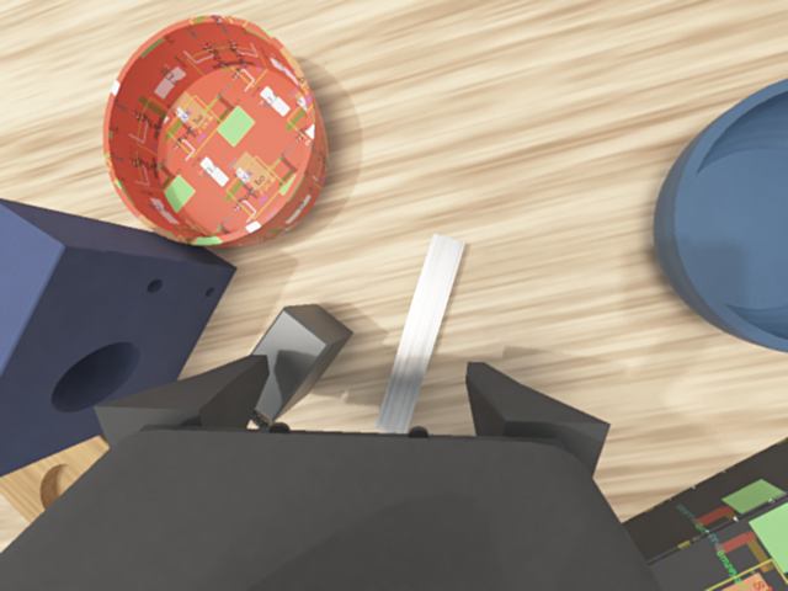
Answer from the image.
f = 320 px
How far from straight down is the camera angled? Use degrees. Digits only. 7
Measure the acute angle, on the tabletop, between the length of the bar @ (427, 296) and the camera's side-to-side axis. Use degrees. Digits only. 73
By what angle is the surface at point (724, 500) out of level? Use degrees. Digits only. 90
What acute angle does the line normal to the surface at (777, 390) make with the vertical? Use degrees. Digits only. 0
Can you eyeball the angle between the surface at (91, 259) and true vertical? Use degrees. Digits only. 0
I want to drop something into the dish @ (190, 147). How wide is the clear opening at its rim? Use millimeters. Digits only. 102
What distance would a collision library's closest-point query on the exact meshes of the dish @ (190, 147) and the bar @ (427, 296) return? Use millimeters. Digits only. 66
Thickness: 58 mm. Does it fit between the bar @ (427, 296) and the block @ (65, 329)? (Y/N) Y
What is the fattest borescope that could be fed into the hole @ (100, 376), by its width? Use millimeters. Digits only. 34
